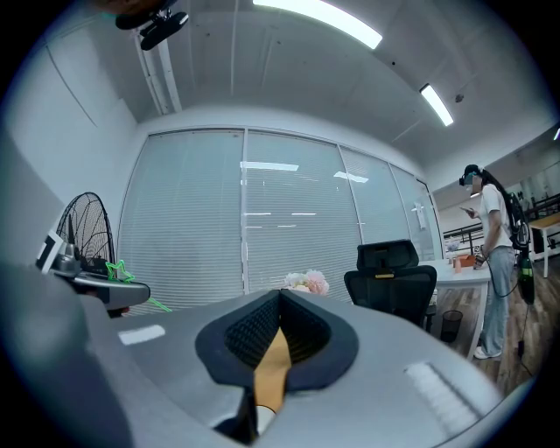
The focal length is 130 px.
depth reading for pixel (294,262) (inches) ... 38
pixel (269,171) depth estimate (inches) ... 44
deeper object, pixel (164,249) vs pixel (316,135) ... pixel (316,135)
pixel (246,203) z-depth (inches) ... 39
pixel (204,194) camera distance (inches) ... 37
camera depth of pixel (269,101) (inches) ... 55
